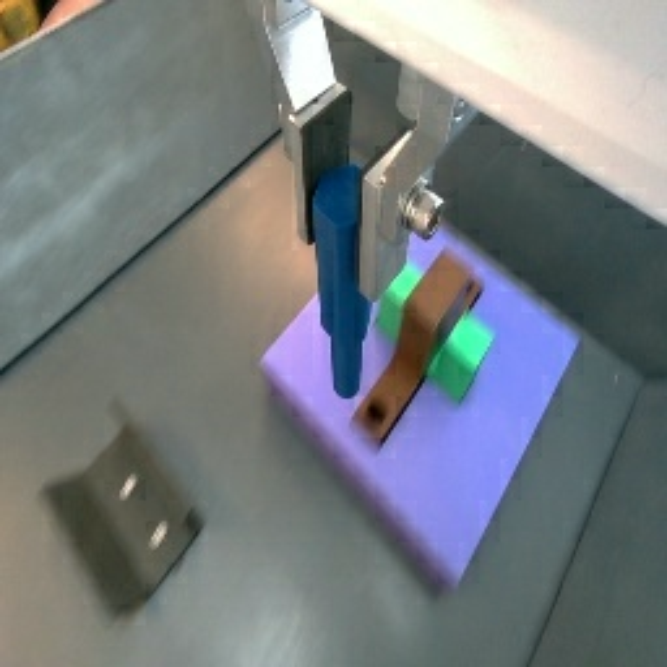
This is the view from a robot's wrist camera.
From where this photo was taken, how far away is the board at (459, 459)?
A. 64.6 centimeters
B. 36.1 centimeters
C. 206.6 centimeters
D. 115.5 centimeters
B
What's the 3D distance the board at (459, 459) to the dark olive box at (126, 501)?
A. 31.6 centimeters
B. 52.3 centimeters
A
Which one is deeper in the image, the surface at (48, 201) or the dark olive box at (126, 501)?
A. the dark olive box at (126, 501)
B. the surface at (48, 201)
B
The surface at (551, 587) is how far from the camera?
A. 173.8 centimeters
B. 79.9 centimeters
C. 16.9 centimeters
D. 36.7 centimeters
D
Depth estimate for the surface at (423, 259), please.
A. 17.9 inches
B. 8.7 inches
A
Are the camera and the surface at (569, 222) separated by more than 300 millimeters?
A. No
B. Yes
B
